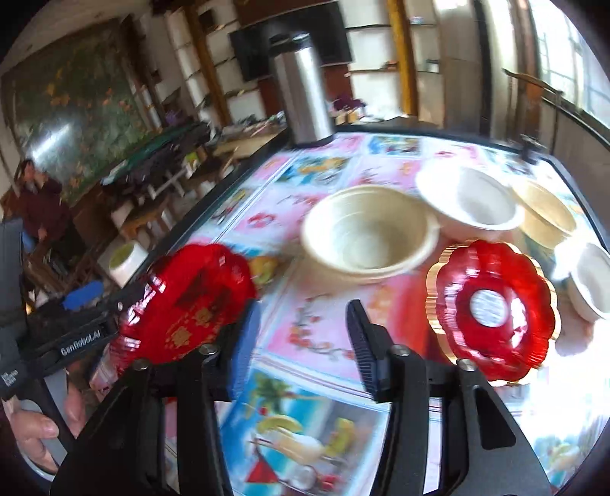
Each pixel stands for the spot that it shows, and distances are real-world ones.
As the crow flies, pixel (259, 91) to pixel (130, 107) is 6ft.
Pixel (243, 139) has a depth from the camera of 7ft.
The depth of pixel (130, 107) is 7ft.
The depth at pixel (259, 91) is 7ft.
